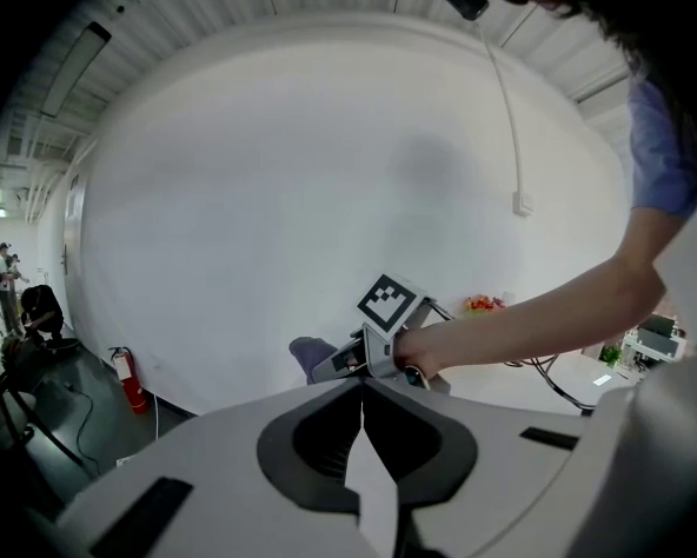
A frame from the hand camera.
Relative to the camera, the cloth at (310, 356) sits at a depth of 271 mm.
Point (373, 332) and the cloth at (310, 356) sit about 137 mm from each other.
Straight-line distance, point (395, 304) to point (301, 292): 464 mm.
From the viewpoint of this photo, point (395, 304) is 187 mm away.
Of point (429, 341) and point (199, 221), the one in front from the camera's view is point (429, 341).
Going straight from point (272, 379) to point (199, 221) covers 705 mm.
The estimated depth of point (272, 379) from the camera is 650 mm.
